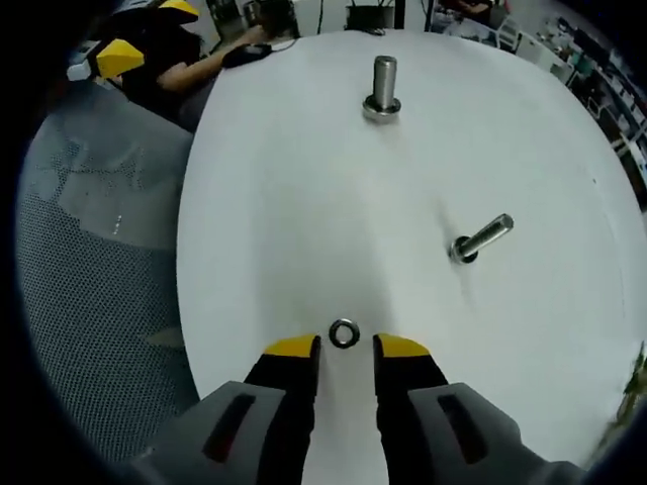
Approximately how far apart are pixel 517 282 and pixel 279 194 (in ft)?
0.668

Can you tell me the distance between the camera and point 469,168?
157 mm

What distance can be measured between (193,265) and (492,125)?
34.2 centimetres

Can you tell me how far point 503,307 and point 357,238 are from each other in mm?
125

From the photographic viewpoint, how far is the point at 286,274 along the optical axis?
14.1 cm

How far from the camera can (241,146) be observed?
0.187m

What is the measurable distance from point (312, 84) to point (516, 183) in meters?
0.257

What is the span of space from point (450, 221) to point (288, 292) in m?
0.126

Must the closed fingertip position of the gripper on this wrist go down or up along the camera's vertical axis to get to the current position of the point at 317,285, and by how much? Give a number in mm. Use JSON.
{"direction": "up", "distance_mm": 26}

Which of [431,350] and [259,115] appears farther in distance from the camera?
[259,115]

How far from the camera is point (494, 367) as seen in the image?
0.342ft

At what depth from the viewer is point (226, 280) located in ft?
0.470

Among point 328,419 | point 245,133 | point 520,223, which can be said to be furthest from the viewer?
point 245,133

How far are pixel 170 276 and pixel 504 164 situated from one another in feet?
1.141

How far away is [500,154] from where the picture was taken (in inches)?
6.32

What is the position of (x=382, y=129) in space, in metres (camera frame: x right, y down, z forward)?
(0.042, -0.103, 0.177)

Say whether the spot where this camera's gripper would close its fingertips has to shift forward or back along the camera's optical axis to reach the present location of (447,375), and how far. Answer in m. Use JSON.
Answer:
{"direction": "back", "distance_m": 0.019}

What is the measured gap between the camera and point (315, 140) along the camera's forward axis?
178 millimetres

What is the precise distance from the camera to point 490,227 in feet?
0.288

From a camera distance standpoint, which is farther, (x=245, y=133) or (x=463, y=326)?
(x=245, y=133)

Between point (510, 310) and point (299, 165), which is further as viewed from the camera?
point (299, 165)

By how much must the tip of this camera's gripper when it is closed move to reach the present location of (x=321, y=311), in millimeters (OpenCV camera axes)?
(-21, -10, 4)

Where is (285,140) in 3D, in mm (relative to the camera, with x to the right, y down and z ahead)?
(-49, -94, 182)

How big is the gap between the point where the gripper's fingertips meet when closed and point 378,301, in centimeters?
2.2

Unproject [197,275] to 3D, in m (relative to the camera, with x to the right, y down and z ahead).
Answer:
(-0.115, 0.028, 0.147)

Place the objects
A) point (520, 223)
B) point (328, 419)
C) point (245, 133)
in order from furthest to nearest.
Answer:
point (245, 133) → point (520, 223) → point (328, 419)

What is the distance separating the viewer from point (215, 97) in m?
0.239
